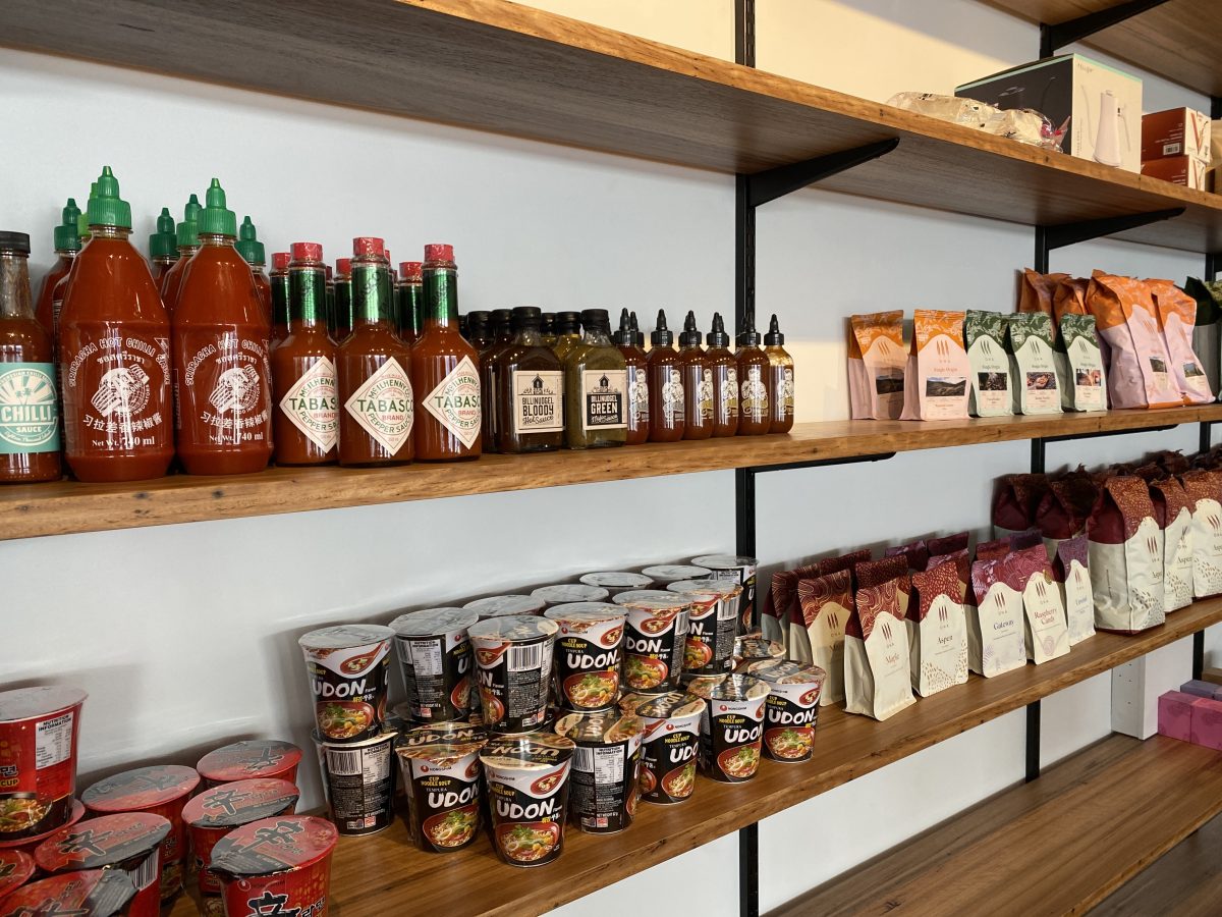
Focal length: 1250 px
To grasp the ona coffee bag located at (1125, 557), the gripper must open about 0.11 metres.
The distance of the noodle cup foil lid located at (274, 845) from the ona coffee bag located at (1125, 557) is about 1.44 metres.
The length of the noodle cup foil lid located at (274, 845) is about 0.11 metres.
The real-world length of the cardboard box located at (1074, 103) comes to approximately 0.27 metres.
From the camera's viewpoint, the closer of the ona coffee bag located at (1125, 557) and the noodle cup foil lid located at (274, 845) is the noodle cup foil lid.
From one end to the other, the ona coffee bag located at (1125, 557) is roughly 0.25 metres.
